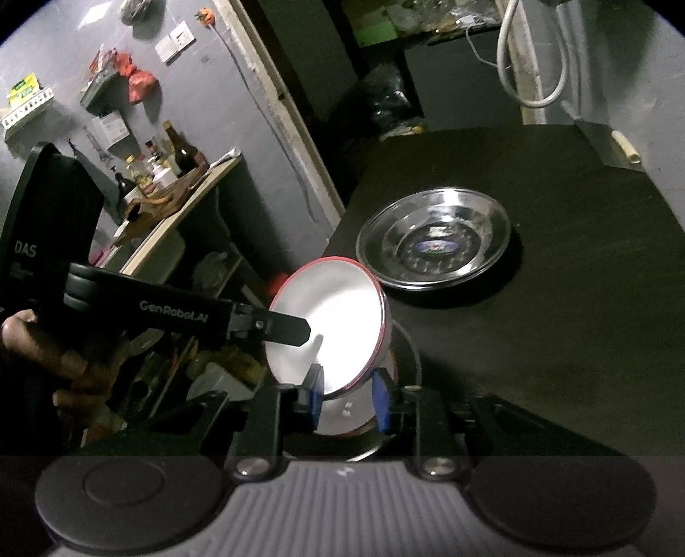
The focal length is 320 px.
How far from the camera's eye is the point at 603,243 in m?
0.253

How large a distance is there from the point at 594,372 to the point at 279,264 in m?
1.359

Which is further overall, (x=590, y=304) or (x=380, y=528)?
(x=590, y=304)

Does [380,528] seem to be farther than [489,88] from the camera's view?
No

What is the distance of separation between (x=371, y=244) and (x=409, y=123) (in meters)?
1.515

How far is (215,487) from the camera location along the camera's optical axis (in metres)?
0.046

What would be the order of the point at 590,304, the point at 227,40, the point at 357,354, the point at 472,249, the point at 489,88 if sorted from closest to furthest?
1. the point at 357,354
2. the point at 590,304
3. the point at 472,249
4. the point at 227,40
5. the point at 489,88

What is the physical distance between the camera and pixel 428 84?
3.132ft

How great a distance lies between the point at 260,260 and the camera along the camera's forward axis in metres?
1.421

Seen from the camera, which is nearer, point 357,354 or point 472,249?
point 357,354

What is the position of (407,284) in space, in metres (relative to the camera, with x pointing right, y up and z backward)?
(0.052, 0.012, -0.278)

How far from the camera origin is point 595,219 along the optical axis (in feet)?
0.906

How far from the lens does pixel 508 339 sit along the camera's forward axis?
0.239 m

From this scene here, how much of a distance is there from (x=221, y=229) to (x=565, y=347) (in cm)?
120.2

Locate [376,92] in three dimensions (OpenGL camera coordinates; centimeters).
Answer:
(15.9, 116.9, -152.7)

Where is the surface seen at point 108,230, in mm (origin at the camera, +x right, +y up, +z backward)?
(-1007, 287, -1035)

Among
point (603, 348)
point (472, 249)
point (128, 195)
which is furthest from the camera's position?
point (128, 195)

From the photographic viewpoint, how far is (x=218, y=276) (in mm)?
1192

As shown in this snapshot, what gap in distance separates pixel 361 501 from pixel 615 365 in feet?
0.818

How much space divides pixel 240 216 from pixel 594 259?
4.109 feet

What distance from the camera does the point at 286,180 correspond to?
1.049 m

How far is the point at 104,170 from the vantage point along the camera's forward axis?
3.139 ft

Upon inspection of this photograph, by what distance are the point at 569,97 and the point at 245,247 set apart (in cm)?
131.5
